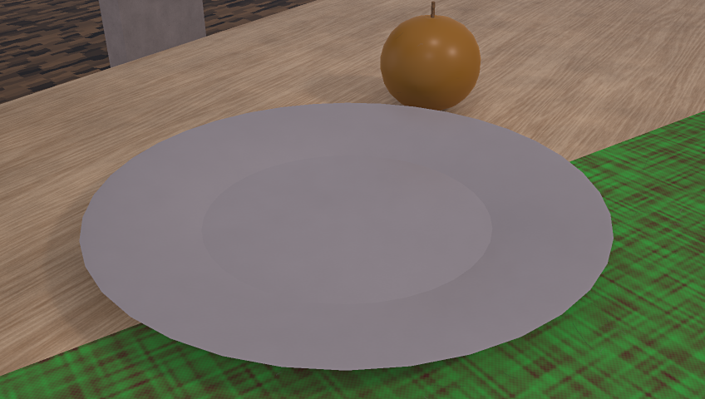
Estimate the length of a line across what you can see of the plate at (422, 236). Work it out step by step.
Physical size ≈ 23.4 cm
Edges: (80, 236), (613, 236)
Apparent size = 613 − 80 = 533 px
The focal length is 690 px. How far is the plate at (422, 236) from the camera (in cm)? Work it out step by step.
Depth = focal length × physical size ÷ apparent size = 690 × 23.4 ÷ 533 = 30.3 cm
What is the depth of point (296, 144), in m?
0.410
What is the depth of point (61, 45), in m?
2.949
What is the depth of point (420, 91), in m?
0.449
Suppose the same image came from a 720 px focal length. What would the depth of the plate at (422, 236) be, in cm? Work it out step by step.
Depth = focal length × physical size ÷ apparent size = 720 × 23.4 ÷ 533 = 31.6 cm
